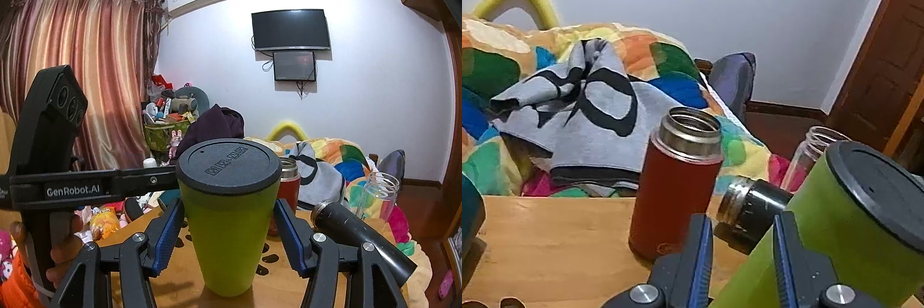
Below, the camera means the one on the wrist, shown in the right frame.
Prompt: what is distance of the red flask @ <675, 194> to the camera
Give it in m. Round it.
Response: 0.27 metres

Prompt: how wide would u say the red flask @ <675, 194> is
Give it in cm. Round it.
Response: 6 centimetres

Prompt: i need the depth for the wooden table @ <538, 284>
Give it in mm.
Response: 228 millimetres

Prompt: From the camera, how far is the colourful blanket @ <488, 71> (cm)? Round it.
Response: 62 centimetres

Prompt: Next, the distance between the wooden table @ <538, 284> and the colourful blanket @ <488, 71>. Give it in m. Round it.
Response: 0.59 metres

